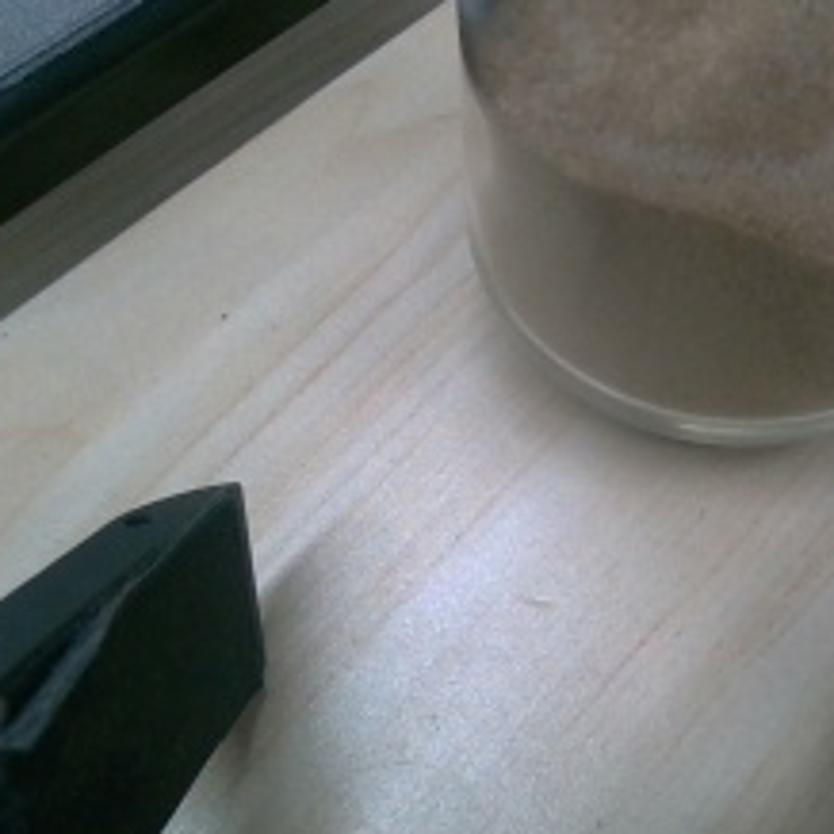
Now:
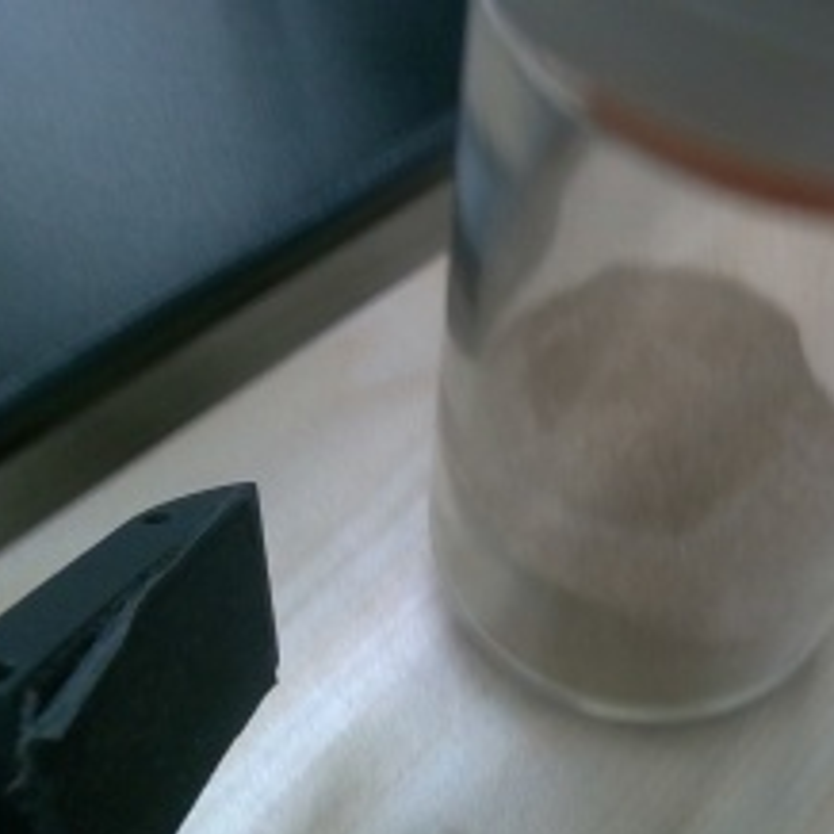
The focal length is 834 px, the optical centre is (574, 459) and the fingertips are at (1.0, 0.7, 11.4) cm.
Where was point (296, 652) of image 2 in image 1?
[327, 416]
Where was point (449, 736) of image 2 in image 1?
[515, 488]
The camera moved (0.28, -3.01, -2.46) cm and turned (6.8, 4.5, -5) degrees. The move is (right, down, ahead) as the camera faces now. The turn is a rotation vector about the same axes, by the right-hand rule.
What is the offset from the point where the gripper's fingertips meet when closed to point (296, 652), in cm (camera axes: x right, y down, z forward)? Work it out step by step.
Same point in image 1: (327, 416)
Lens distortion: small
Without the rotation = (327, 416) rotated by (-6.8, -4.5, 5) degrees = (255, 490)
Shift in y = 490 - 652 = -162 px
Pixels from centre = 490 - 459 = 31 px
Depth = (focal length * move down - pixels from centre * move ahead) / shift = (834 * (-3.01) - 31 * (-2.46)) / (-162) = (-2510.34 - (-76.26)) / (-162) = -2434.08 / (-162) = 15.0 cm
Right of the camera = (x - centre x) * depth / focal length = (296 - 574) * 15.0 / 834 = -5.0 cm
Down from the camera = (y - centre y) * depth / focal length = (652 - 459) * 15.0 / 834 = 3.5 cm
From the fingertips = (right, down, depth) - fingertips = (-5.0, 3.5, 15.0) - (1.0, 0.7, 11.4) = (-6.0, 2.8, 3.6) cm
Between the fingers? no
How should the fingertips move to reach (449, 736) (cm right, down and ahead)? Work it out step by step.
Same point in image 1: (515, 488)
Lens distortion: small
Without the rotation = (515, 488) rotated by (-6.8, -4.5, 5) degrees = (441, 580)
Shift in y = 580 - 736 = -156 px
Pixels from centre = 580 - 459 = 121 px
Depth = (focal length * move down - pixels from centre * move ahead) / shift = (834 * (-3.01) - 121 * (-2.46)) / (-156) = (-2510.34 - (-297.66)) / (-156) = -2212.68 / (-156) = 14.2 cm
Right of the camera = (x - centre x) * depth / focal length = (449 - 574) * 14.2 / 834 = -2.1 cm
Down from the camera = (y - centre y) * depth / focal length = (736 - 459) * 14.2 / 834 = 4.7 cm
From the fingertips = (right, down, depth) - fingertips = (-2.1, 4.7, 14.2) - (1.0, 0.7, 11.4) = (-3.1, 4.0, 2.8) cm
Between the fingers? no
